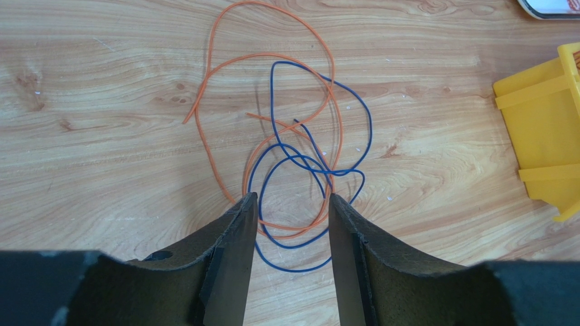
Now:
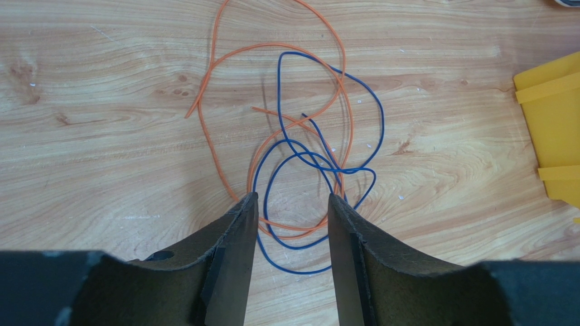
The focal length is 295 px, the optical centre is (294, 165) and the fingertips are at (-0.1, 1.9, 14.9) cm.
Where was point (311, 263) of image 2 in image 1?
[304, 261]
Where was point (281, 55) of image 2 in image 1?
[274, 64]
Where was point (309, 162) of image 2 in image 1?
[301, 165]
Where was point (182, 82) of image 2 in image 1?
[180, 90]
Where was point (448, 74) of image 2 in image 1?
[432, 81]
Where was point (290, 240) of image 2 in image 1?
[284, 239]
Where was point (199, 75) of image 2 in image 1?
[196, 83]
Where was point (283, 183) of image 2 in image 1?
[277, 185]
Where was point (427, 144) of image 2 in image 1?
[413, 147]
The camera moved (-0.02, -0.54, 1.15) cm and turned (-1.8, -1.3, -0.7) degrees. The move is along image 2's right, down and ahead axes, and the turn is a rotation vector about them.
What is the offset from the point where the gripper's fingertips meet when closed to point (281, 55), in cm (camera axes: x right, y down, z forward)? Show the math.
In image 1: (274, 64)
Lens distortion: small
With the camera's turn undone = (274, 64) rotated by (1.8, 1.3, 0.7) degrees = (282, 53)
Shift in y = 53 - 55 = -2 px, too small to triangulate
Estimated depth ~ 22.7 cm
Right of the camera = (x - centre x) * depth / focal length = (281 - 294) * 22.7 / 295 = -1.0 cm
Down from the camera = (y - centre y) * depth / focal length = (55 - 165) * 22.7 / 295 = -8.5 cm
From the fingertips = (right, down, depth) - fingertips = (-1.0, -8.5, 22.7) - (-0.1, 1.9, 14.9) = (-0.9, -10.4, 7.8) cm
Is that point where the fingertips would close? no
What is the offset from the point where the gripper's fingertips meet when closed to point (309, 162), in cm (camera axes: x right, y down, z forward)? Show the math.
In image 1: (301, 165)
Lens distortion: small
With the camera's turn undone = (301, 165) rotated by (1.8, 1.3, 0.7) degrees = (308, 156)
Shift in y = 156 - 162 = -6 px, too small to triangulate
Estimated depth ~ 22.1 cm
Right of the camera = (x - centre x) * depth / focal length = (309 - 294) * 22.1 / 295 = 1.1 cm
Down from the camera = (y - centre y) * depth / focal length = (162 - 165) * 22.1 / 295 = -0.2 cm
From the fingertips = (right, down, depth) - fingertips = (1.1, -0.2, 22.1) - (-0.1, 1.9, 14.9) = (1.2, -2.1, 7.2) cm
Is that point where the fingertips would close? no
